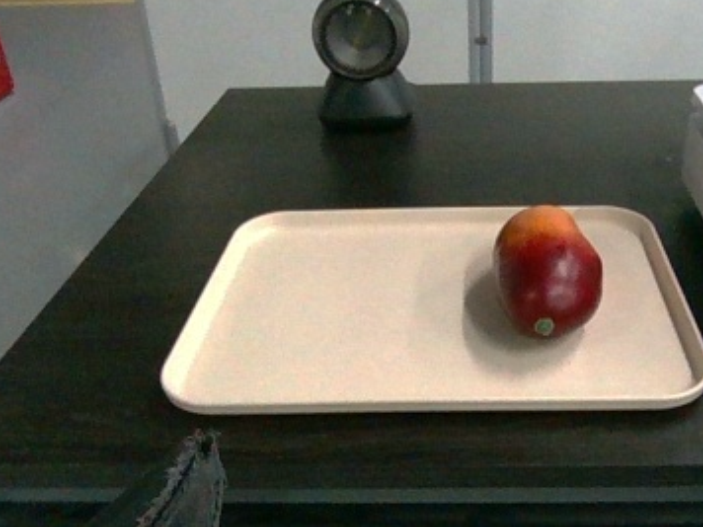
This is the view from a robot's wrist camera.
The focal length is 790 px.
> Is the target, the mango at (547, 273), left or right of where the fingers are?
right
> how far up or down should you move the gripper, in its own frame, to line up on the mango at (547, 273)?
0.163 m down
